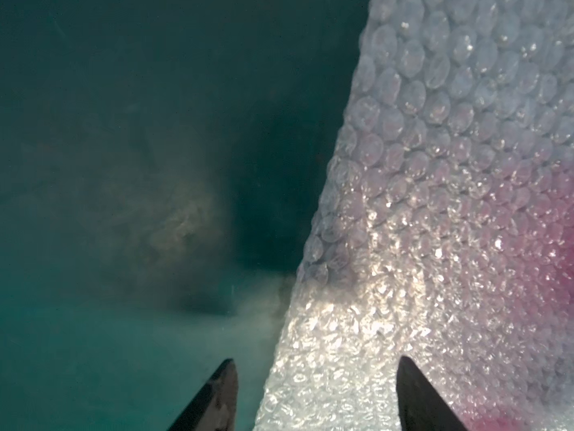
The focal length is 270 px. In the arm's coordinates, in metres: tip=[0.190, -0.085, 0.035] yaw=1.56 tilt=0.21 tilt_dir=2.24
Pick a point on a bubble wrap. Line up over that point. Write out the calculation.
Bubble wrap: pixel (480, 155)
Going straight down, the gripper lands at: (311, 307)
Offset right in the image ≈ 0.063 m
Offset up in the image ≈ 0.059 m
Image right, in the arm's axes = (cos(yaw), sin(yaw)) = (cos(1.56), sin(1.56)) = (0.011, 1.000)
Image up, in the arm's axes = (-sin(yaw), cos(yaw)) = (-1.000, 0.011)
Move = offset right × image right + offset up × image up = 0.063 × (0.011, 1.000) + 0.059 × (-1.000, 0.011) = (-0.058, 0.064) m
Goal = tip + move = (0.190, -0.085) + (-0.058, 0.064) = (0.132, -0.021) m
Length of the move = √((-0.058)² + 0.064²) = 0.086 m
Lined up before the move (within 0.02 m)? 0.086 ≥ 0.02, so no
